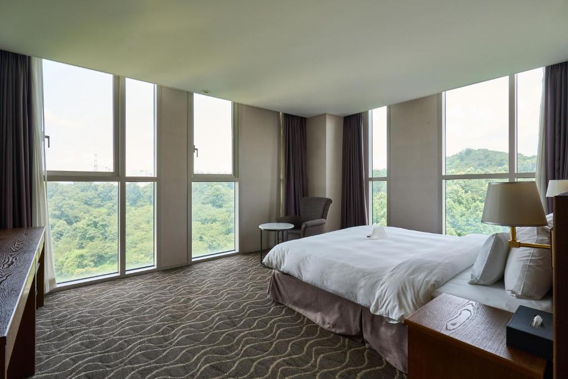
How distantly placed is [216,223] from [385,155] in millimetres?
3142

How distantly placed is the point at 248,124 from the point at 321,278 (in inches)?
128

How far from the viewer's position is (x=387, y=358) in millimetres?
1888

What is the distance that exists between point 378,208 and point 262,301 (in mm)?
2960

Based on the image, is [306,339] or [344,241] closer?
[306,339]

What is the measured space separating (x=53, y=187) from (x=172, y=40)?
2235 mm

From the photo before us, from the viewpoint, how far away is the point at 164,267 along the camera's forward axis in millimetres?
3926

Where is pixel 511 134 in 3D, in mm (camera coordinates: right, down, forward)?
(2907, -703, 3514)

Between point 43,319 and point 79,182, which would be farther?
point 79,182

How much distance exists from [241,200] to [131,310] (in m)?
2.38

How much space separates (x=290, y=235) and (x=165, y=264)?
1935mm

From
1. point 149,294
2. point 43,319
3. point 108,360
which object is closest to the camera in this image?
point 108,360

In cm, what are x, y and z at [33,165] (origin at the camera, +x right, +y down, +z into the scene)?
(-271, -26, 296)

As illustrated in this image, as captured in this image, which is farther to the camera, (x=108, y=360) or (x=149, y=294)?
(x=149, y=294)

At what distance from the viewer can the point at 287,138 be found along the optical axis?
17.1ft

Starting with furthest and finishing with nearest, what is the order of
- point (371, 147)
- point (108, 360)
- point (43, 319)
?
point (371, 147)
point (43, 319)
point (108, 360)

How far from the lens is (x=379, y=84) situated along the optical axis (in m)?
3.71

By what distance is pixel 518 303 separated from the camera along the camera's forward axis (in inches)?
57.6

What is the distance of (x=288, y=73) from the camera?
11.0 feet

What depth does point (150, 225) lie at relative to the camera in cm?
388

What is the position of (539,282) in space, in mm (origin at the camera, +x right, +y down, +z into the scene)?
(1375, 500, 1475)

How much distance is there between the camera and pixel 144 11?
217 centimetres

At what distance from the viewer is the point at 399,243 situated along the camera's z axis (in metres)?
2.84
